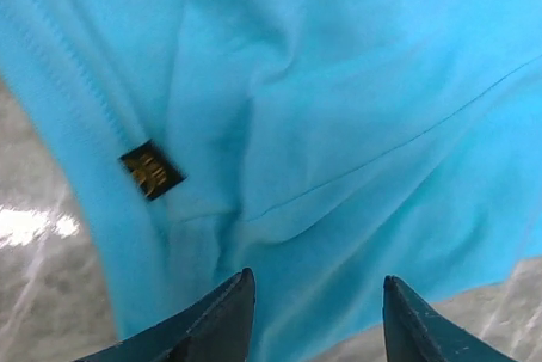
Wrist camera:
Q: in this photo, which way does the turquoise cloth at (431, 112) have to slide to end up at the small dark label: right or left?
A) left
B) right
A: A)
Q: If we drive the gripper forward 5.6 inches, do the fingertips go past the point where they'd be even with the turquoise cloth at (431, 112)?
A) Yes
B) No
A: A)
